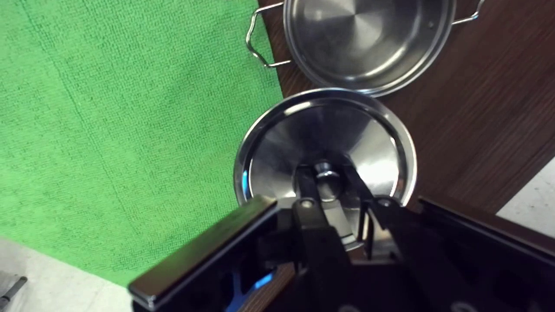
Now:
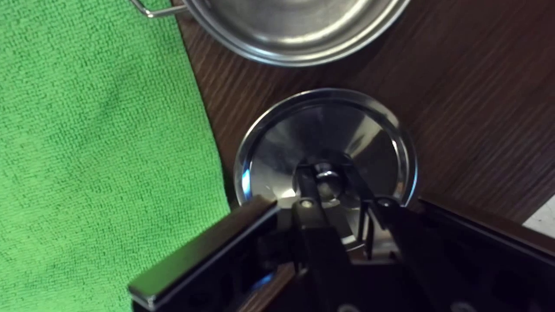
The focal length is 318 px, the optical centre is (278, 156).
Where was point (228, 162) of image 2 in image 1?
hidden
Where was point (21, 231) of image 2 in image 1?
[146, 213]
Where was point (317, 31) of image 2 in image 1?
[369, 71]
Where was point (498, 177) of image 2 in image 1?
[492, 167]
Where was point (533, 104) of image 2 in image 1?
[515, 116]
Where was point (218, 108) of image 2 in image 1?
hidden
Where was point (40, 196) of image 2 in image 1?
[164, 187]
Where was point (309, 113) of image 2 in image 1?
moved
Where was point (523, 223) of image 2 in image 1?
[511, 200]
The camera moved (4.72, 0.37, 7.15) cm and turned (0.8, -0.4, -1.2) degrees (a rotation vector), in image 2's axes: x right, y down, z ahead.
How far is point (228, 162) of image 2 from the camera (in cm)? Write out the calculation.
Same point in image 1: hidden, so can't triangulate
Estimated depth ≈ 17.8 cm
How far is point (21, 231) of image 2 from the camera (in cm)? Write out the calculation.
Same point in image 1: (146, 213)
Lens distortion: small
Without the rotation = (146, 213) rotated by (-0.8, 0.4, 1.2) degrees = (147, 215)
Parallax in x = 147 - 21 = 126 px
Pixels from centre = 147 - 278 = -131 px
Depth = (focal length · move right - pixels from centre · move ahead) / parallax = (318 · 4.72 - (-131) · 7.15) / 126 = (1500.96 - (-936.65)) / 126 = 2437.61 / 126 = 19.3 cm
